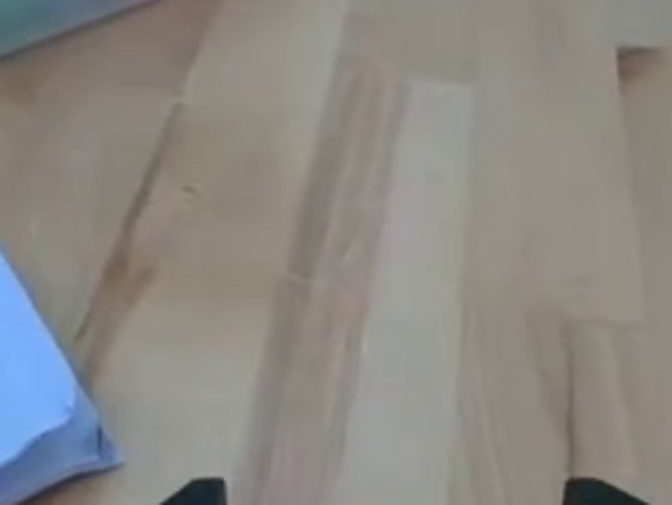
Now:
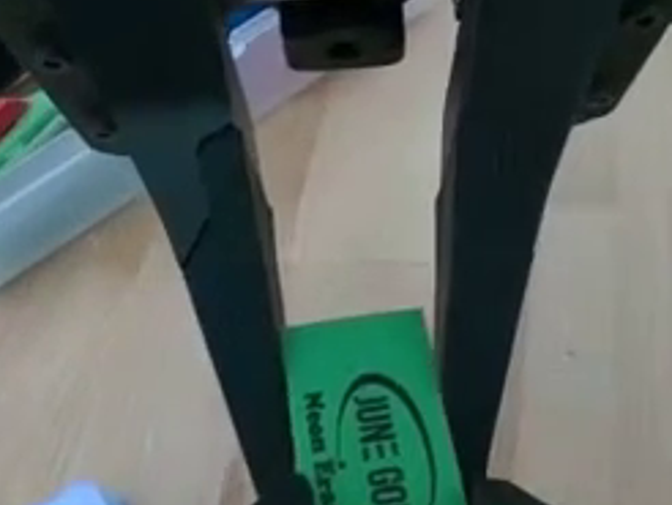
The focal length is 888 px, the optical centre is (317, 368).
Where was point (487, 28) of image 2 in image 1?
moved
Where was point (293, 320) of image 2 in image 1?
[182, 145]
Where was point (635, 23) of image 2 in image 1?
moved
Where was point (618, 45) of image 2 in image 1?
moved
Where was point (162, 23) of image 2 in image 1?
moved
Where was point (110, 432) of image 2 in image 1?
out of view
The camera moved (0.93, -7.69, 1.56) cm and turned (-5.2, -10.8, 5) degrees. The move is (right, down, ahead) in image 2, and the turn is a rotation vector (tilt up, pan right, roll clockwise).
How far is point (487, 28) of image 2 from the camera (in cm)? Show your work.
Match in image 1: it moved, so can't triangulate
Estimated depth ≈ 10.9 cm
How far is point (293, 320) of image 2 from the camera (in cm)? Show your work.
Match in image 1: (182, 145)
Lens distortion: small
Corrected for the turn = (182, 145) rotated by (5.2, 10.8, -5) degrees = (326, 66)
Disparity in y = 66 − 320 = -254 px
Pixels from centre = 66 − 368 = -302 px
Depth = (focal length × move down − pixels from centre × move ahead) / disparity = (888 × (-7.69) − (-302) × 1.56) / (-254) = (-6828.72 − (-471.12)) / (-254) = -6357.6 / (-254) = 25.0 cm
